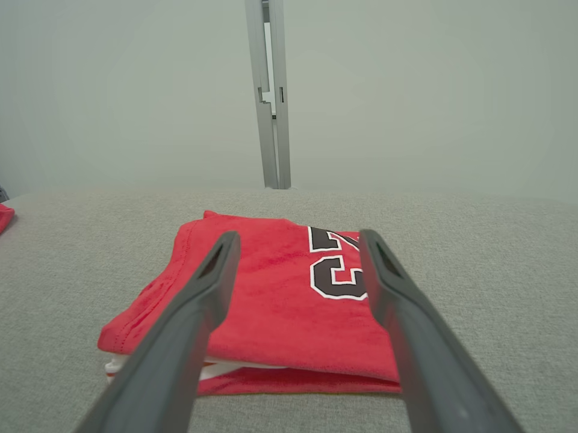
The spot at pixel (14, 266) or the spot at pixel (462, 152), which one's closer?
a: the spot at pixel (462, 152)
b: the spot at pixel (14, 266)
b: the spot at pixel (14, 266)

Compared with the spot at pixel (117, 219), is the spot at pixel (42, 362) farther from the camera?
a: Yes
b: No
b: No

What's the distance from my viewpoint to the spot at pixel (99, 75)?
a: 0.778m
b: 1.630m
a: 0.778m

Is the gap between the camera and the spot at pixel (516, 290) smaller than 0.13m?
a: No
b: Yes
a: No

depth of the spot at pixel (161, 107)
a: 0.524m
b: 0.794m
b: 0.794m

